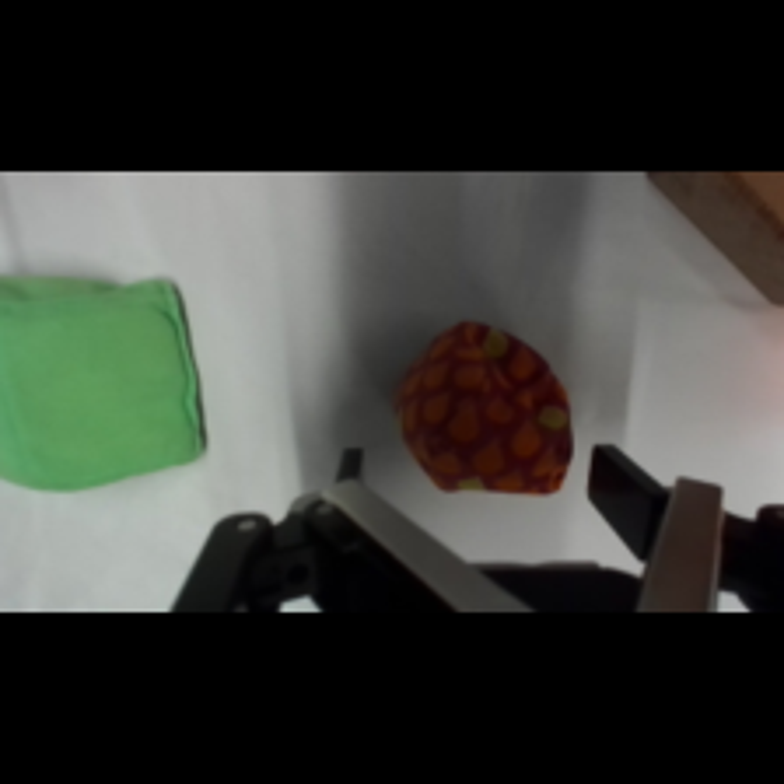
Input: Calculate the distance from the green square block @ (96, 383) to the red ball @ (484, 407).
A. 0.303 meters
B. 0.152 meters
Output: B
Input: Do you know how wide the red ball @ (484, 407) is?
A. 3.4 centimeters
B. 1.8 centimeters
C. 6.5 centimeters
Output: C
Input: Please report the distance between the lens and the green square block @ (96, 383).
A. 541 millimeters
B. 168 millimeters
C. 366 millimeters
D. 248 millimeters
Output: B
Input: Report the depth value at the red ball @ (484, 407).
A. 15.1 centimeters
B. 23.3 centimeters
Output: A
